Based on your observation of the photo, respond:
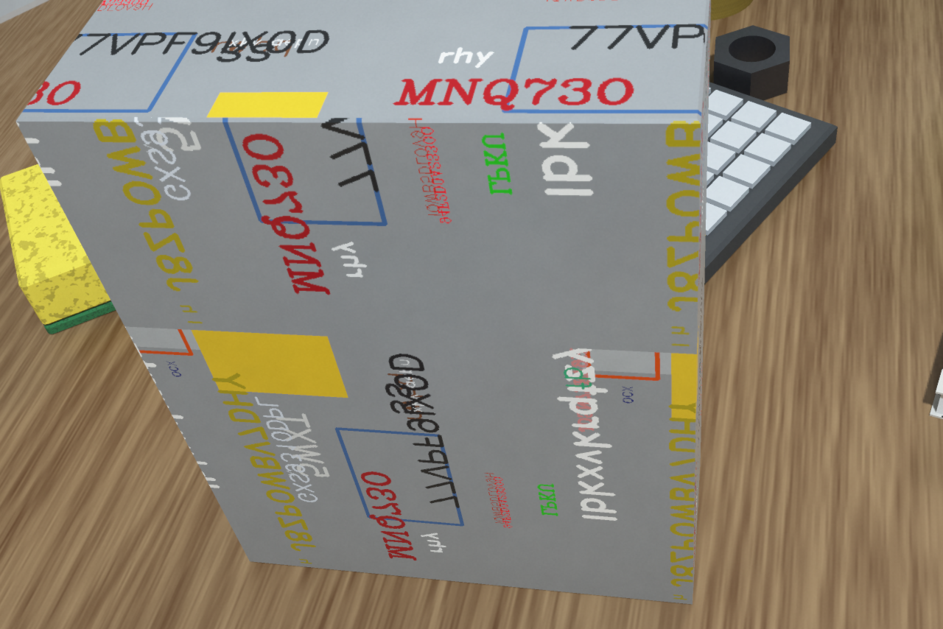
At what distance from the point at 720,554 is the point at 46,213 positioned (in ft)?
1.18

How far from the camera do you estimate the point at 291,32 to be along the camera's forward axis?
0.29 meters

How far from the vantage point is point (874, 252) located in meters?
0.50

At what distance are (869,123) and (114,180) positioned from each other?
0.41 meters

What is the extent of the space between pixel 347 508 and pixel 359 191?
15.2cm

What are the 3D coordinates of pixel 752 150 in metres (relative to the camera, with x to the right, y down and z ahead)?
(0.136, -0.079, 0.538)

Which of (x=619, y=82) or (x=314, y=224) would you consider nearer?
(x=619, y=82)

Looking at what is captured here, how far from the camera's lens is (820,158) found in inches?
21.63

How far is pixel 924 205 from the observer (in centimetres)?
52.1

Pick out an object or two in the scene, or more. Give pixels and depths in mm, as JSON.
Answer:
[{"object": "nut", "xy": [753, 62], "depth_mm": 581}]

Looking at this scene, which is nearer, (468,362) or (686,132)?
(686,132)

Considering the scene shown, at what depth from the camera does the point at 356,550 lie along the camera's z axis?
1.358ft

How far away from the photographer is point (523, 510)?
373mm

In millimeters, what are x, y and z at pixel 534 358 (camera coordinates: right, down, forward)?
(18, 12, 314)

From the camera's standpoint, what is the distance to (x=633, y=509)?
1.183 feet

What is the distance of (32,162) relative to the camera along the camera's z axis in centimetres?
64.2

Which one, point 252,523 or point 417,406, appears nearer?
point 417,406

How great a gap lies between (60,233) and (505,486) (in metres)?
0.29
